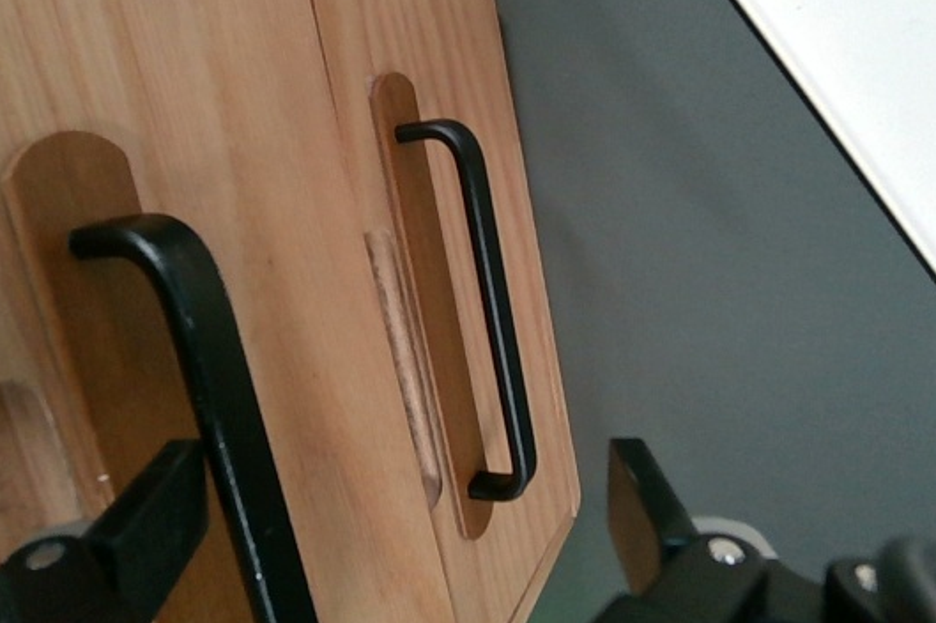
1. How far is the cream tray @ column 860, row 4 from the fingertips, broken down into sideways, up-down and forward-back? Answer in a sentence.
Expressed in the hand's own frame, the displacement to the cream tray @ column 860, row 4 is 19.4 cm right, 12.8 cm up and 16.4 cm forward.
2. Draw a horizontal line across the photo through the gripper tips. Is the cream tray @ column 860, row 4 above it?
Yes.
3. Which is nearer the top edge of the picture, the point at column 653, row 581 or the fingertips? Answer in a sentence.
The fingertips are nearer the top of the picture than the point at column 653, row 581.
